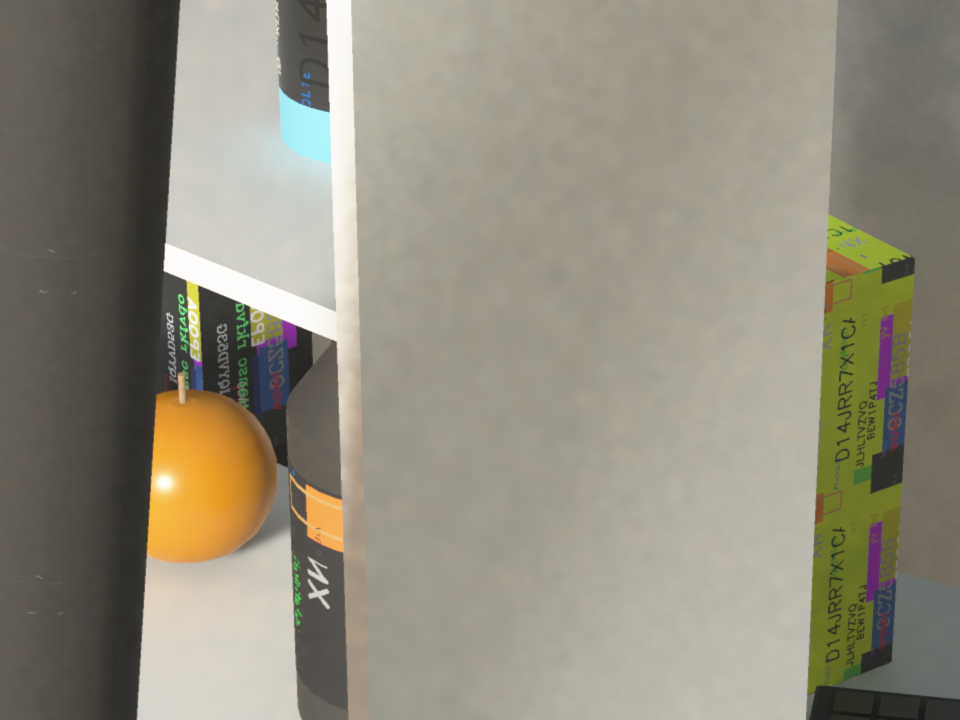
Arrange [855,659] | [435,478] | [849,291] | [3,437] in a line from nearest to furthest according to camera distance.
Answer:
1. [3,437]
2. [435,478]
3. [849,291]
4. [855,659]

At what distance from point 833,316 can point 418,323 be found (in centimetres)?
52.6

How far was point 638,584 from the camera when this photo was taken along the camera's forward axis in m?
0.89

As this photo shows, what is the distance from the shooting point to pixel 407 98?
0.75 meters

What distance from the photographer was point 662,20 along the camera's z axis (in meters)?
0.82

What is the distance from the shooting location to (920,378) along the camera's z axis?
1717 millimetres

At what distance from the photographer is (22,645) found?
637 mm

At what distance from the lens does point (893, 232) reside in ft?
5.55

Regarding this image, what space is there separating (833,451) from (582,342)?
0.49m

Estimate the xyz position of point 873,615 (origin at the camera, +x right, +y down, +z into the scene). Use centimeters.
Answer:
(17.0, 11.0, 136.4)

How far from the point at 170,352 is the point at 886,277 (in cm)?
29.7

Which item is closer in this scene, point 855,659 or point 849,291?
point 849,291

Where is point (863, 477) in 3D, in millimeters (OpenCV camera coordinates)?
(161, 49, 1328)

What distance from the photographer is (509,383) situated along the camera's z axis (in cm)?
81.6

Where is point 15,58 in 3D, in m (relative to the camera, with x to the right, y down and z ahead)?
(-0.083, -0.054, 0.567)

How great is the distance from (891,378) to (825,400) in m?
0.04

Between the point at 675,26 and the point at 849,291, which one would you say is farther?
the point at 849,291

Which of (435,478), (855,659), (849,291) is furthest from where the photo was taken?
(855,659)

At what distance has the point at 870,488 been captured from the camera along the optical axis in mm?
1333

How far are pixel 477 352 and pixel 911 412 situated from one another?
95.6 centimetres

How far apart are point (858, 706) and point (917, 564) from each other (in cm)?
45.4

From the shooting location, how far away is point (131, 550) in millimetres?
639

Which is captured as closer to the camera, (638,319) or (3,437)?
(3,437)
